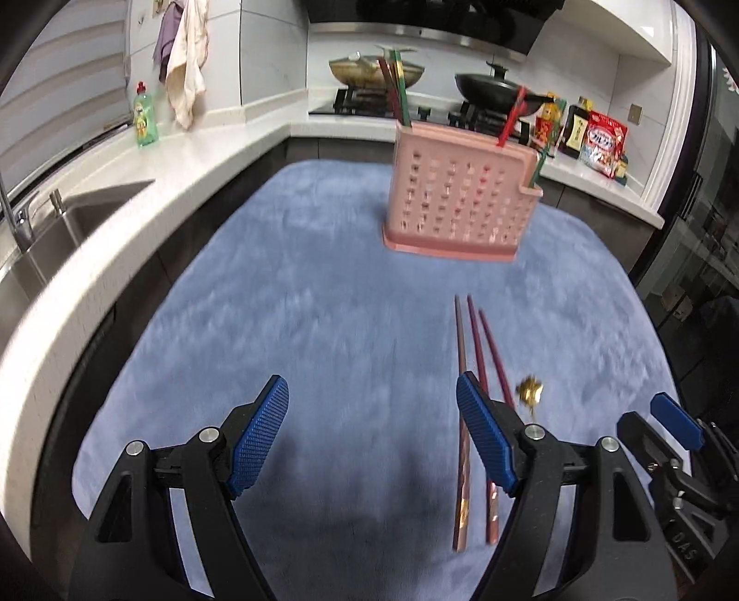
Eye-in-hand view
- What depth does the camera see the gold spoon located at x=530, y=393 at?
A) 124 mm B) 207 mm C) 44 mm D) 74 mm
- B)
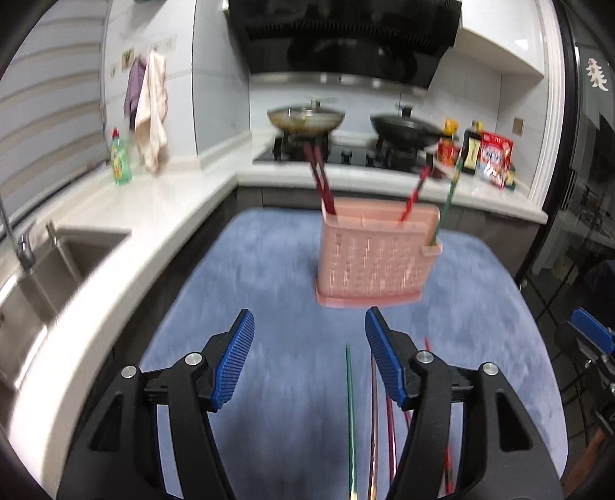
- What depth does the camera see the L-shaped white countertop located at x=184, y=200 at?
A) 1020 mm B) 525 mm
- B)
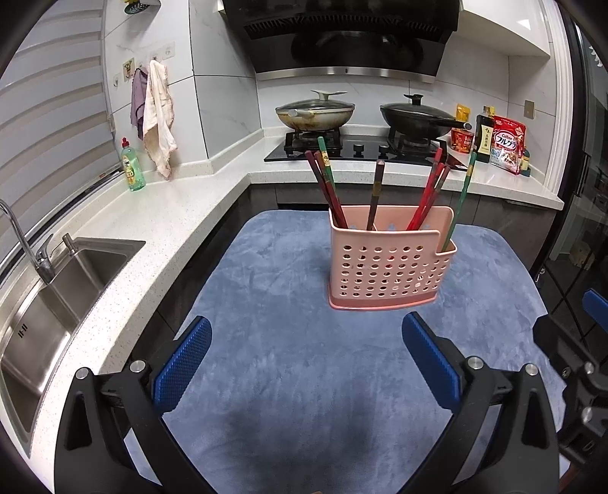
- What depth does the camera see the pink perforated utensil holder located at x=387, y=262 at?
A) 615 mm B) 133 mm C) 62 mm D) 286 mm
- D)
